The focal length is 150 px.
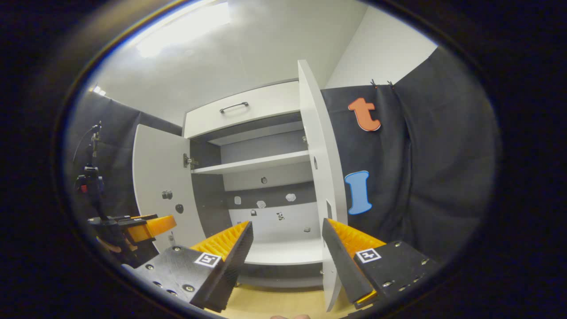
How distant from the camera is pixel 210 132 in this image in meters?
0.41

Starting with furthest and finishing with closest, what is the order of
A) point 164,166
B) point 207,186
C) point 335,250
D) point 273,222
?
point 273,222 > point 207,186 > point 164,166 > point 335,250

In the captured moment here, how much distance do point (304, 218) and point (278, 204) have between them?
0.425 feet

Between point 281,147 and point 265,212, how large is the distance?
1.041 ft

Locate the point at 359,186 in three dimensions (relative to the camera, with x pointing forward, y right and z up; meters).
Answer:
(0.667, 0.395, -0.142)

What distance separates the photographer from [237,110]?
1.310 feet

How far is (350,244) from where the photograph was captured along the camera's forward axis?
84mm

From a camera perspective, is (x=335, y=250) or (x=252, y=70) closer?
(x=335, y=250)

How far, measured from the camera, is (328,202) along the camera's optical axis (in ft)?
0.62

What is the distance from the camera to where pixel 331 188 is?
0.16 metres

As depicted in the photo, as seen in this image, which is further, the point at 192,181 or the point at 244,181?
the point at 244,181

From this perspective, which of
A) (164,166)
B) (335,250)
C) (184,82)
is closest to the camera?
(335,250)

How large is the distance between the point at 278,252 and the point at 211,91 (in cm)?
186.4

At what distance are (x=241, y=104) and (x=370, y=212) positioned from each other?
833mm

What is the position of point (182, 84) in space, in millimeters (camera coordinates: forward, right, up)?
(1028, -1155, 1009)

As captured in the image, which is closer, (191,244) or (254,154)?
(191,244)

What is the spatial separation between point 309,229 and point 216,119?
0.60m

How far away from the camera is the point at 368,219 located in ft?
2.06

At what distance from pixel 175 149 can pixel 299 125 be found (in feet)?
1.45

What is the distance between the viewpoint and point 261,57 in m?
1.08

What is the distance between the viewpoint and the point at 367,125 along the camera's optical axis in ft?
2.28

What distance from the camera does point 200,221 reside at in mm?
378

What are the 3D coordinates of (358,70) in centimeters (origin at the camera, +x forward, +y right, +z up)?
(101.8, 76.7, 109.6)
